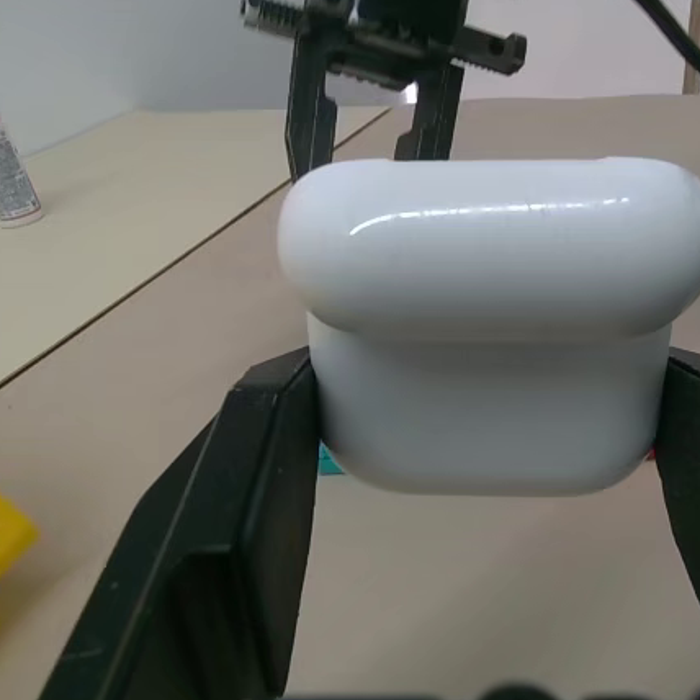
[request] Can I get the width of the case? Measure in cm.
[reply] 4.6 cm
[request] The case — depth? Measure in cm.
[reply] 7.6 cm
